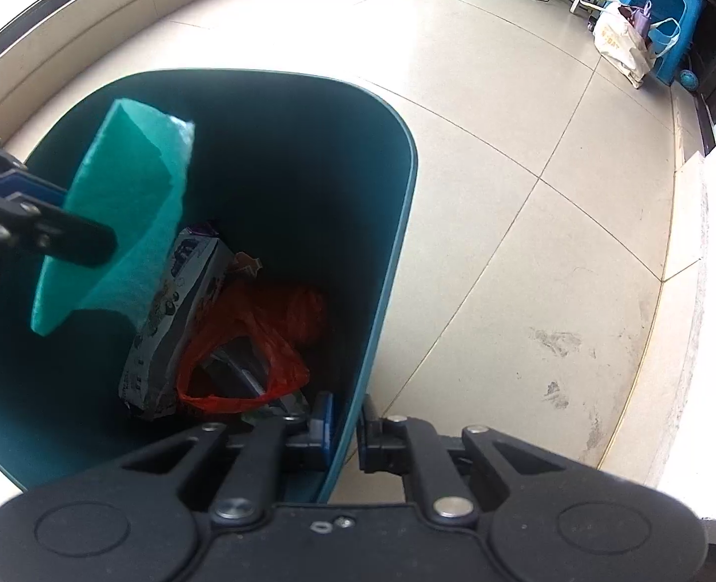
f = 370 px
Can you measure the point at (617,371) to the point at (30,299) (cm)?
The vector from the point at (617,371) to the point at (30,299) has a length of 62.9 centimeters.

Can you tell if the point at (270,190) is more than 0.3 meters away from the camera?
no

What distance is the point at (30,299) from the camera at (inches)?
The point at (30,299) has a depth from the camera of 6.5 inches.

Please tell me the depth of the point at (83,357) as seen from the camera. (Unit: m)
The point at (83,357) lies at roughly 0.209 meters from the camera.

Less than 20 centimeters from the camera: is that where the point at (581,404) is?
no

